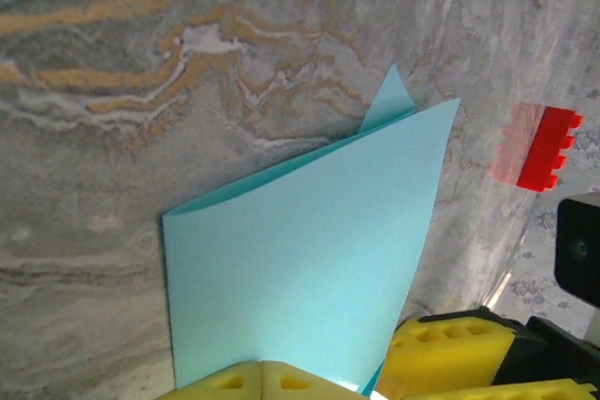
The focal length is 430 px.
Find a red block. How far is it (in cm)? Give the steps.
Position in the image: (552, 137)
Edges: (533, 190), (566, 109)
Apparent size = sqrt((566 - 533)^2 + (190 - 109)^2) = 87 px
Physical size: about 6.3 cm
Depth = focal length * physical size / apparent size = 430 * 6.3 / 87 = 31.1 cm
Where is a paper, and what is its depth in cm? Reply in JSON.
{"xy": [292, 261], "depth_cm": 9.0}
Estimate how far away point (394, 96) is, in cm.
10.5
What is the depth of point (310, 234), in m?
0.092
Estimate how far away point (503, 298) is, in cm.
67.6
